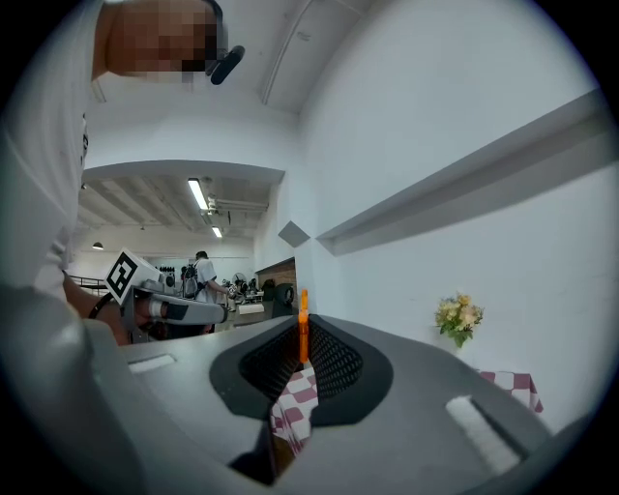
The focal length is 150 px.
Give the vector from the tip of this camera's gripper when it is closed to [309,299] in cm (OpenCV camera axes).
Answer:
(1.1, 37.8, 100.6)

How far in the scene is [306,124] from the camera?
1.308 metres

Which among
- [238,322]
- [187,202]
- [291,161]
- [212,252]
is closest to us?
[291,161]

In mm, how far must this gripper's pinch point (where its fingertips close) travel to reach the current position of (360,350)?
58

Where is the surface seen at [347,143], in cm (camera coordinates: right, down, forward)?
(22.6, -59.9, 74.9)

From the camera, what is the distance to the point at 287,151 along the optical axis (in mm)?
1313

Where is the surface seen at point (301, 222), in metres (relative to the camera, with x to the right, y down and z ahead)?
(-0.062, -0.167, 1.098)

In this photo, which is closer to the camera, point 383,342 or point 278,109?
point 383,342

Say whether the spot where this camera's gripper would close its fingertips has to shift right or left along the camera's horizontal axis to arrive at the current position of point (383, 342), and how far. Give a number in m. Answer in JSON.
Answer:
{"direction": "right", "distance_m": 0.045}

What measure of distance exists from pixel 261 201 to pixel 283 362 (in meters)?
4.053

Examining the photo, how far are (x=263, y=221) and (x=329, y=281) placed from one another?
3248mm

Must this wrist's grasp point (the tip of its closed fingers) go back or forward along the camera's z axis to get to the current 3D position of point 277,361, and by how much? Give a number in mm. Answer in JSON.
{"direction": "back", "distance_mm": 31}

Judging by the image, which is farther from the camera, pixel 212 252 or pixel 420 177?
pixel 212 252

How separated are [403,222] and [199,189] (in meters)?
3.207

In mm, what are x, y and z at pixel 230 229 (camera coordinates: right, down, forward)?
(-3011, -578, 5178)

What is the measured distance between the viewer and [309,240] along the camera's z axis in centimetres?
112.8

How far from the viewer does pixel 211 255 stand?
552.8cm

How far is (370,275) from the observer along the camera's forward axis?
814mm

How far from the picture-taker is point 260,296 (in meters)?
3.613

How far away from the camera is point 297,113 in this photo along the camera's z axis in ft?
4.976

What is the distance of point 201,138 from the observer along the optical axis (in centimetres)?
97.3

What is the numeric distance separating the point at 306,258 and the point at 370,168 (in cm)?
81.4

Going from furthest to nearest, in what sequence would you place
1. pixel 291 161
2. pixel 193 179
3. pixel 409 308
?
pixel 193 179, pixel 291 161, pixel 409 308

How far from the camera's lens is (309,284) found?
112.9 centimetres

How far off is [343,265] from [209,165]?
1391mm

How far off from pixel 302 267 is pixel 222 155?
1202mm

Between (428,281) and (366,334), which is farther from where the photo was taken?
(428,281)
